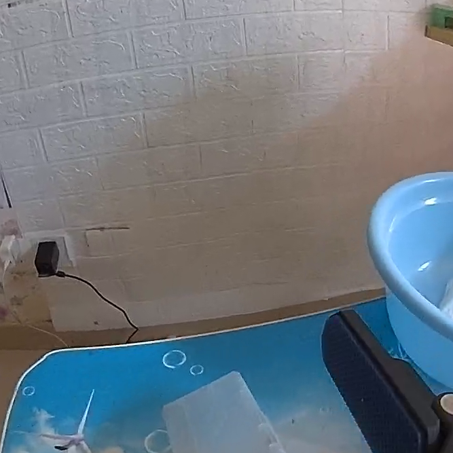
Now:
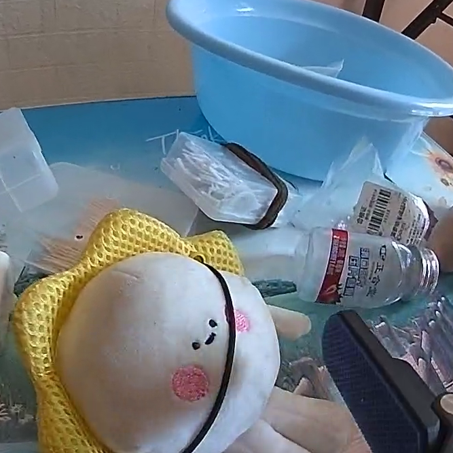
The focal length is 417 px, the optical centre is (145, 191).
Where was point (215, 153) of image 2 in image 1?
hidden
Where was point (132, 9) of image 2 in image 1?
[278, 149]
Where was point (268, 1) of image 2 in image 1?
[442, 184]
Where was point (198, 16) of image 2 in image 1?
[389, 229]
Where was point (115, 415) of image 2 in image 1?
out of view
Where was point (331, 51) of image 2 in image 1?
out of view
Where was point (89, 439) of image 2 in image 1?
out of view
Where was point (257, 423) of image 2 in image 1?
out of view
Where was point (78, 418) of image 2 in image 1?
out of view
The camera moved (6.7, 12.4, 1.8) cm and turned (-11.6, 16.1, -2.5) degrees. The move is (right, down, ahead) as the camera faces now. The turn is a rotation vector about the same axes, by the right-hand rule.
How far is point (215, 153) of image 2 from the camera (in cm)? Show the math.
Match in image 1: hidden, so can't triangulate
Estimated depth ≈ 22.9 cm
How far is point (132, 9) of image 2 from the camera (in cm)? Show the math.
Match in image 1: (278, 149)
Lens distortion: too large to triangulate
Estimated depth ≈ 76.9 cm
